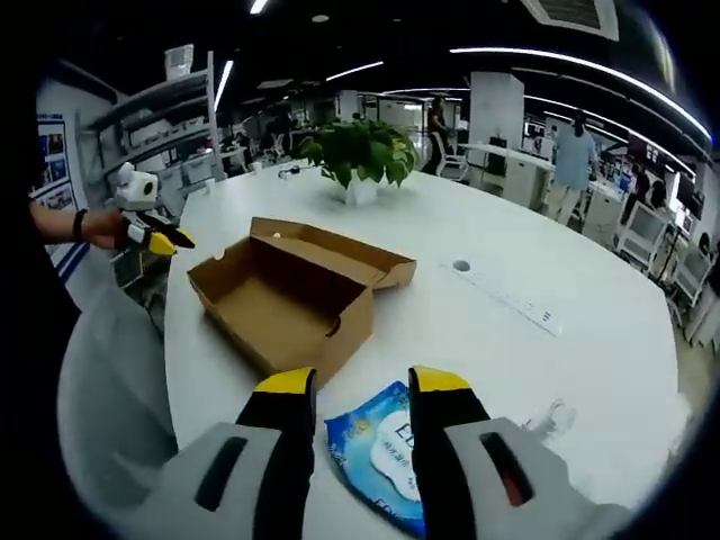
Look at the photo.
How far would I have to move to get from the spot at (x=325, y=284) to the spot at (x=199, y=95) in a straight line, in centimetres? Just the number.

392.0

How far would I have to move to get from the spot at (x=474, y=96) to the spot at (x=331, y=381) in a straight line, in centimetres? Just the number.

604.0

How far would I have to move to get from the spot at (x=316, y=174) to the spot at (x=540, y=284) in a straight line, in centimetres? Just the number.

113.5

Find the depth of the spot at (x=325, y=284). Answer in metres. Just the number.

0.363

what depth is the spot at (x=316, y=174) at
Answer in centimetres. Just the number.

119.3

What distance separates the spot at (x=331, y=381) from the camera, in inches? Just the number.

11.0

